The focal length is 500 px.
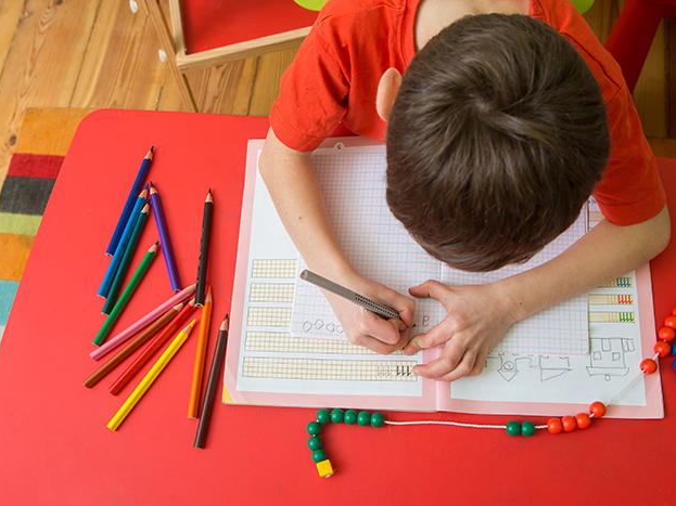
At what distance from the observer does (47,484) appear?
638 millimetres

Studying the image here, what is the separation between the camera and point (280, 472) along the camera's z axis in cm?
63

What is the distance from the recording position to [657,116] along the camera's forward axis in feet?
4.86

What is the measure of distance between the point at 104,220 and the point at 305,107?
1.17 feet

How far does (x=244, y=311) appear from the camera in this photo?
0.69m

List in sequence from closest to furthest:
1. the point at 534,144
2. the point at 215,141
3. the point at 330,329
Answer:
1. the point at 534,144
2. the point at 330,329
3. the point at 215,141

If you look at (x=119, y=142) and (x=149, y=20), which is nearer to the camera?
(x=119, y=142)

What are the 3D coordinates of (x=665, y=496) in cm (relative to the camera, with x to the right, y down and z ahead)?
(39, 29, 59)

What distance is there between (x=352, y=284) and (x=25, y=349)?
47cm

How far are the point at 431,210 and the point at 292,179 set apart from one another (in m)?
0.33

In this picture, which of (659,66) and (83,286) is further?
(659,66)

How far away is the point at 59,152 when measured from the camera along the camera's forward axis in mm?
1518

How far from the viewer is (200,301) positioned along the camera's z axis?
0.70 metres

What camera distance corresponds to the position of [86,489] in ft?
2.07

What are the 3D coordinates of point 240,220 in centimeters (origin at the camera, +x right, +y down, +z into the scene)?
(-15, -5, 75)

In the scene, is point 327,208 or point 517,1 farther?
point 327,208

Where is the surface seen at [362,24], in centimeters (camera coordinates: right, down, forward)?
(3, -29, 62)

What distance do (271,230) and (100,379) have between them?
313 millimetres

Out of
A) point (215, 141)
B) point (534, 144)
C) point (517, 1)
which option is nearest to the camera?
point (534, 144)

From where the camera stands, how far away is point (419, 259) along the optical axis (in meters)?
0.70

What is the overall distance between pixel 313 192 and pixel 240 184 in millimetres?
133

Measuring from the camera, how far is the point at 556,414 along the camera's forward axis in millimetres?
626

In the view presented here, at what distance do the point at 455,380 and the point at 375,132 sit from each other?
0.38 metres
